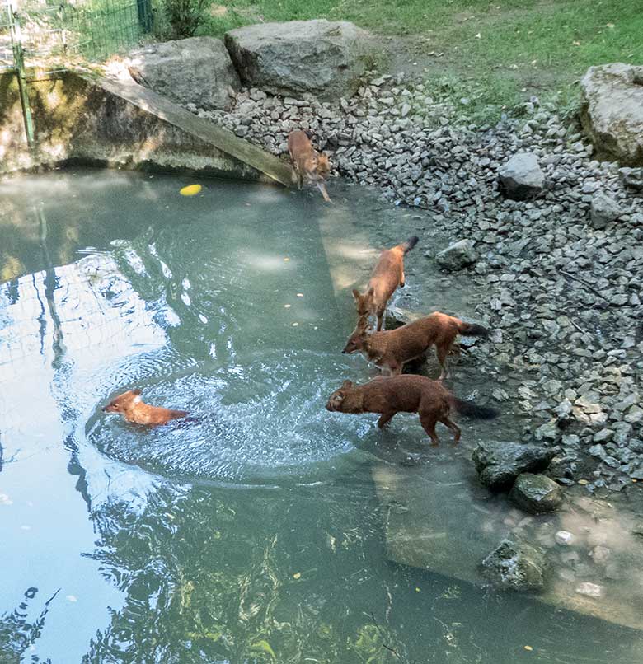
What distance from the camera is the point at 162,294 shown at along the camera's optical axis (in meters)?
9.19

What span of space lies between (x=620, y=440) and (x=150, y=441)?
12.2 feet

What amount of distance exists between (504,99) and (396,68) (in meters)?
2.29

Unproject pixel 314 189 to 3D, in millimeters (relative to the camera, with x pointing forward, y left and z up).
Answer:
(11914, 99, 2019)

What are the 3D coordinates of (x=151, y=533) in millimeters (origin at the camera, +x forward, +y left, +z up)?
(5922, 1201, -1422)

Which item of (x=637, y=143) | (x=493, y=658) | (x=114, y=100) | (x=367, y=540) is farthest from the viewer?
(x=114, y=100)

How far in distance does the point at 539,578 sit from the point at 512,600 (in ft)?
0.72

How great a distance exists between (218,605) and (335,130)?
364 inches

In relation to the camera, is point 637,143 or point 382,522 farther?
point 637,143

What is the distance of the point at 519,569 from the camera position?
5266 millimetres

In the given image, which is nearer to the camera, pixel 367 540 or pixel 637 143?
pixel 367 540

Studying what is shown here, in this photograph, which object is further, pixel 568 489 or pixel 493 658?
pixel 568 489

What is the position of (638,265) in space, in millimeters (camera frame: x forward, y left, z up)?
(8836, -3337, 699)

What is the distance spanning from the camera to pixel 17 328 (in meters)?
8.50

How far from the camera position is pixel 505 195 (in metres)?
10.8

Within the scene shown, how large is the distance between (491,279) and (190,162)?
17.6 feet

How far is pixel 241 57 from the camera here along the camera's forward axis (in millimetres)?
14102

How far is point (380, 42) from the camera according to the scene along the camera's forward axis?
14992mm

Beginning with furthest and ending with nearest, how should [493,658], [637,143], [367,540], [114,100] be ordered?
[114,100] > [637,143] > [367,540] > [493,658]

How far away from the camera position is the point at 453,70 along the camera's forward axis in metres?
13.8

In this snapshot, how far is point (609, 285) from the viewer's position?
8.63m

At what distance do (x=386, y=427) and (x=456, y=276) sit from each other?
292 cm

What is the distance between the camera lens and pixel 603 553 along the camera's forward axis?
5.52 meters
